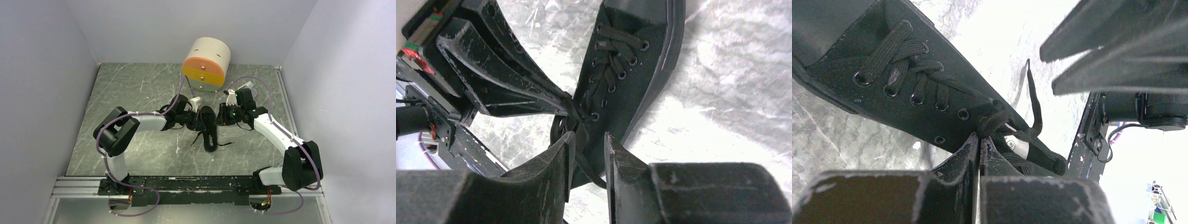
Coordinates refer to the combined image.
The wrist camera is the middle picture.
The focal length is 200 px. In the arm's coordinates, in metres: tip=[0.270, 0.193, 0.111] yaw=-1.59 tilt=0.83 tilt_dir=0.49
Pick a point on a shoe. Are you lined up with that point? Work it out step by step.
Shoe: pixel (634, 69)
Spot straight below the gripper: (623, 119)
Gap right in the image ≈ 0.011 m
Gap up in the image ≈ 0.049 m
Image right, in the arm's axes = (cos(yaw), sin(yaw)) = (cos(-1.59), sin(-1.59)) = (-0.019, -1.000)
Image up, in the arm's axes = (-sin(yaw), cos(yaw)) = (1.000, -0.019)
Move = gap right × image right + gap up × image up = 0.011 × (-0.019, -1.000) + 0.049 × (1.000, -0.019) = (0.049, -0.012) m
New position = tip + move = (0.270, 0.193) + (0.049, -0.012) = (0.319, 0.181) m
Length of the move = √(0.049² + (-0.012)²) = 0.050 m
Lined up (within 0.02 m)? 0.050 ≥ 0.02, so no
